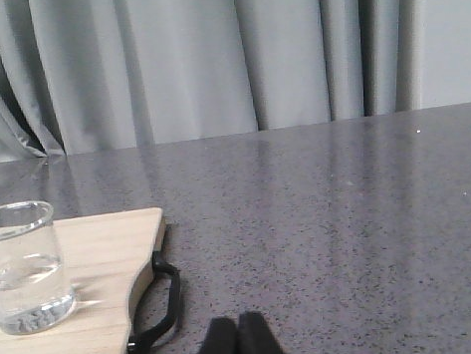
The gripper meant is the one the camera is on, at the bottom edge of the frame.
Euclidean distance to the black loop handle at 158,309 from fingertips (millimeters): 202
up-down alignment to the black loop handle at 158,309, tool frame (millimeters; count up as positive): -93
